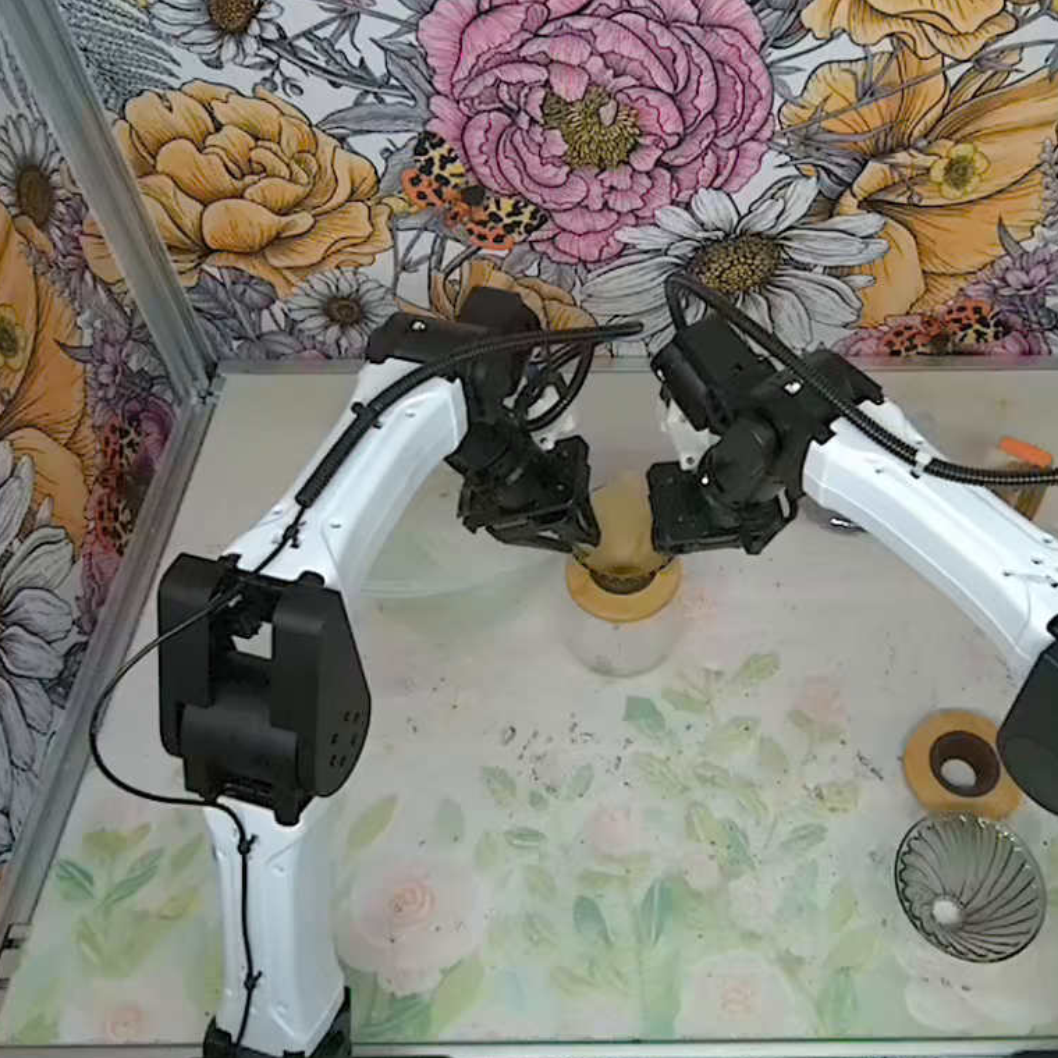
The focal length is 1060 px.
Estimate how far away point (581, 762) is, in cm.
93.1
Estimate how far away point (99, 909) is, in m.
0.846
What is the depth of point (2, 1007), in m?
0.804
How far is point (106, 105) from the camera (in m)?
1.026
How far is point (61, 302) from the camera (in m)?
1.014
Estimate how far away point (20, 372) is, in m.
0.948
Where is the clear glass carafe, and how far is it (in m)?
(618, 649), 1.005 m
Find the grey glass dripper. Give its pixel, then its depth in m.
(969, 881), 0.829 m
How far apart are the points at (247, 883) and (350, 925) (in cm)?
29.0
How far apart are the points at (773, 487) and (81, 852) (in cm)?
65.4
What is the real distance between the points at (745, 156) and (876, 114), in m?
0.135
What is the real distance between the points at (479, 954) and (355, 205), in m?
0.745
